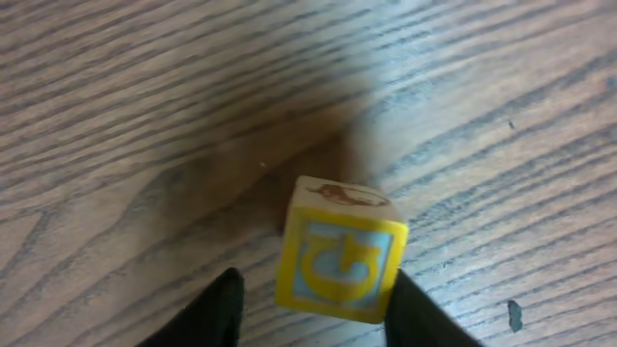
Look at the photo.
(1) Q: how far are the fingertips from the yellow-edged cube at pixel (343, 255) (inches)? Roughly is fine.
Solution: 1 in
